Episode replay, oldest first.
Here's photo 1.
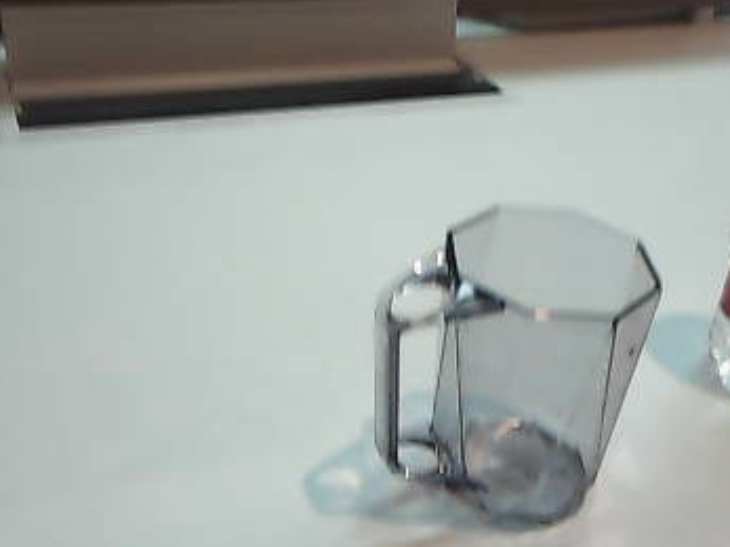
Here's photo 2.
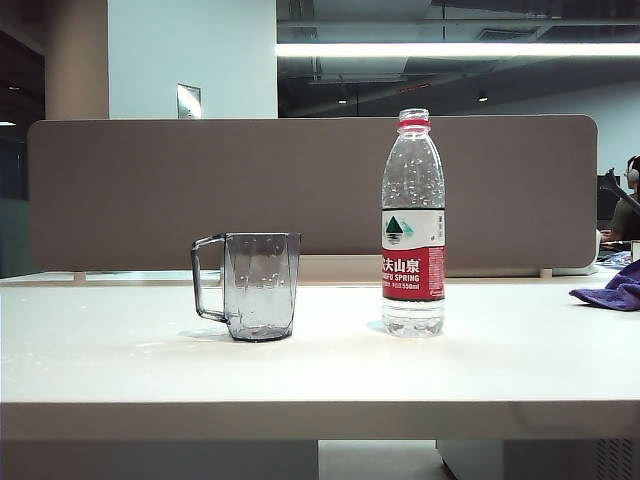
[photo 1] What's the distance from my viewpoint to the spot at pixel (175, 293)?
497 mm

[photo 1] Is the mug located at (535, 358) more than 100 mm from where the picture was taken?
yes

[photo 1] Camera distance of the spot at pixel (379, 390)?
349 mm

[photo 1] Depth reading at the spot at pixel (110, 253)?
526 mm

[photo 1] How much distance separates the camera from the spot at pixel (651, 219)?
604 mm

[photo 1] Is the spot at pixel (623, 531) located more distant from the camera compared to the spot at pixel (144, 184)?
no

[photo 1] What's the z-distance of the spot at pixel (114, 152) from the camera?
632 mm

